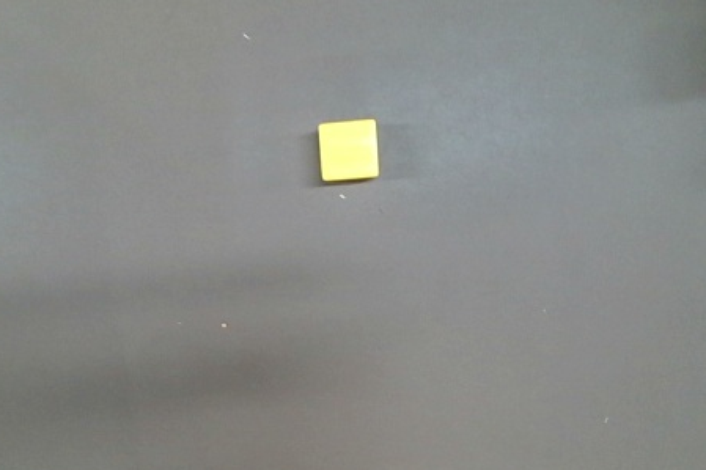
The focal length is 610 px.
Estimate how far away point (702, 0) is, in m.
0.53
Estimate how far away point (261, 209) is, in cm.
58.6
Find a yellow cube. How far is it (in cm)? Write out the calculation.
Position in the image: (349, 156)
Endpoints: (346, 122), (351, 180)
Apparent size = √((351 - 346)² + (180 - 122)²) = 58 px
Physical size ≈ 5.0 cm
Distance from the camera = focal length · physical size / apparent size = 610 · 5.0 / 58 = 52.6 cm
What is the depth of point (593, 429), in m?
0.60
